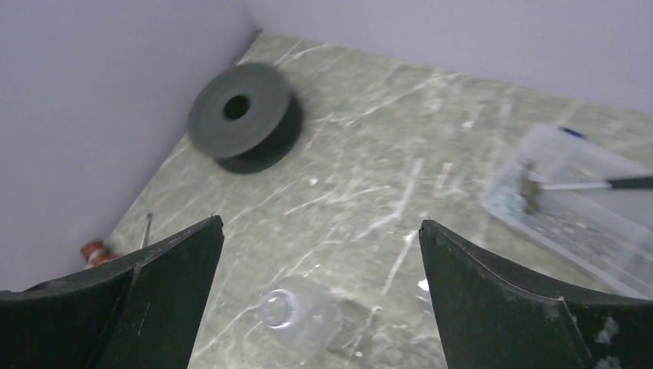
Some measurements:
Query: Estimate depth: the surface at [473, 213]. (in centimetres) Just the number.
Result: 44.7
Query: Assess if the surface at [299, 35] is at a larger distance from the camera than the surface at [515, 46].
Result: Yep
Query: what is distance of the surface at [152, 154] to the camera
(in centimetres) Just the number.
Result: 67.8
Query: I'm trying to figure out if the surface at [445, 190] or the surface at [62, 322] is closer to the camera. Which?
Result: surface at [62, 322]
